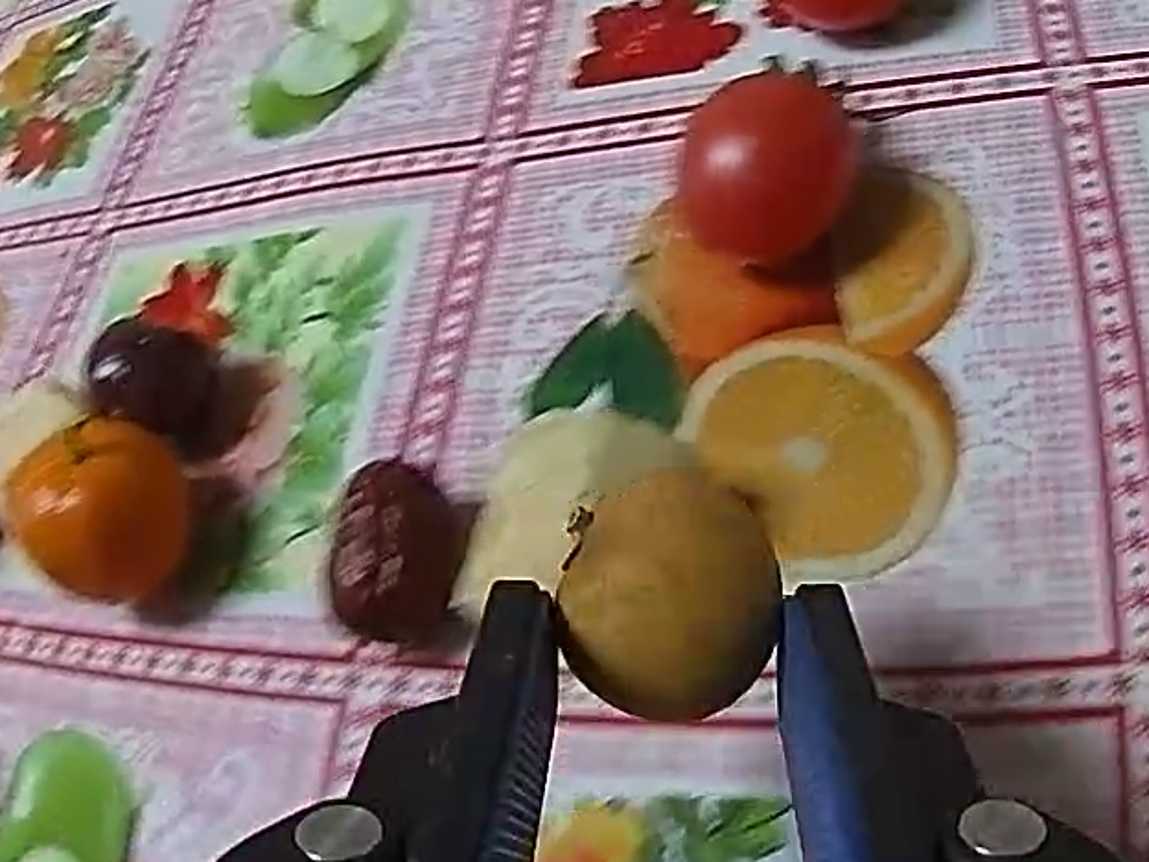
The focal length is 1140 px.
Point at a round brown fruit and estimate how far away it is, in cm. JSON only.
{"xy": [674, 582], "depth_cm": 11.7}
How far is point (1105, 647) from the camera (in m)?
0.148
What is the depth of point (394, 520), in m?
0.176
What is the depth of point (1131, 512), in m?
0.158
